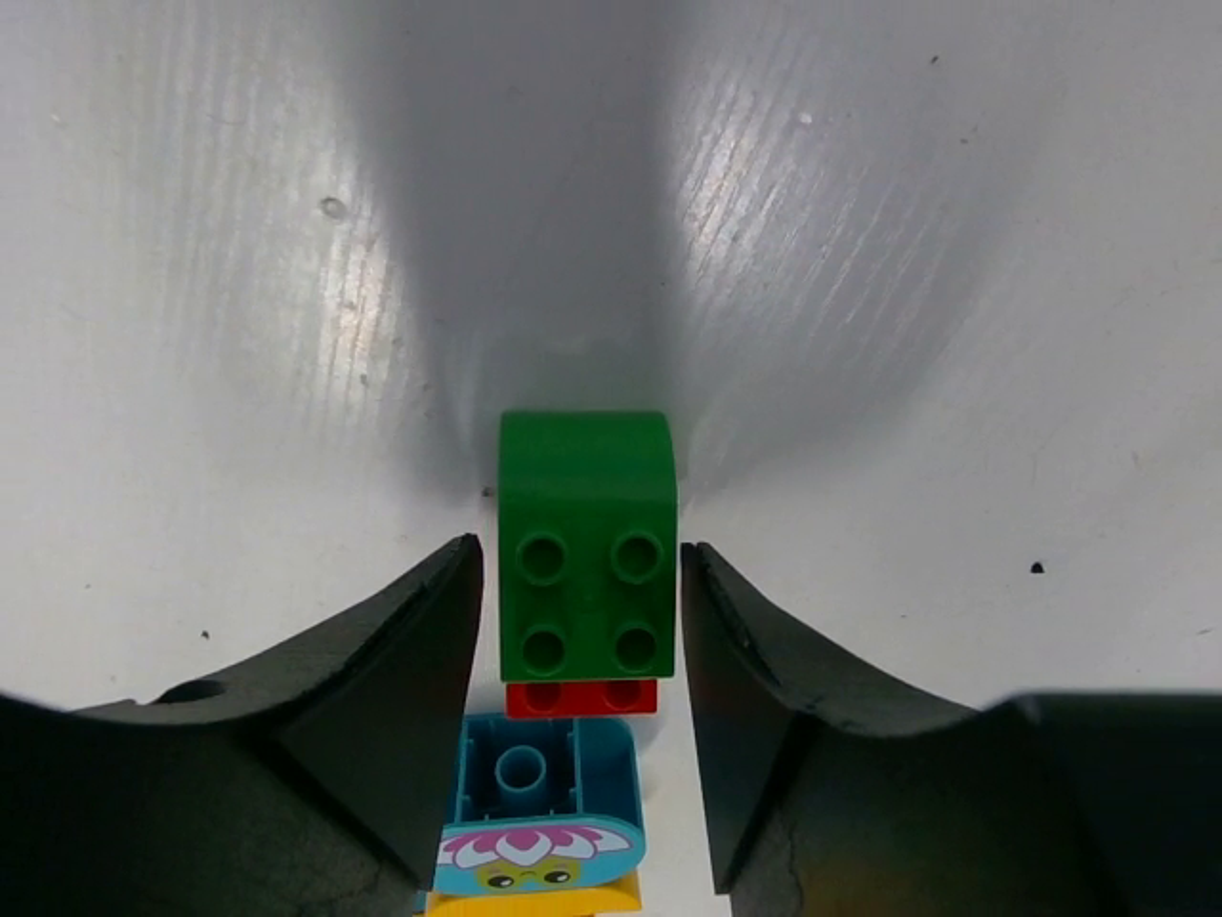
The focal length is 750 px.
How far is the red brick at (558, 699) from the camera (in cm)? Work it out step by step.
True span ~ 3.0 cm
Opposite edges: (506, 702), (657, 696)
Span in pixels = sqrt((657 - 506)**2 + (702 - 696)**2) = 151 px
Depth = focal length * true span / span in pixels = 750 * 3.0 / 151 = 14.9 cm
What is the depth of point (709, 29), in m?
0.105
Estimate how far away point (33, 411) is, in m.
0.135
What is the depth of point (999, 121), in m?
0.116
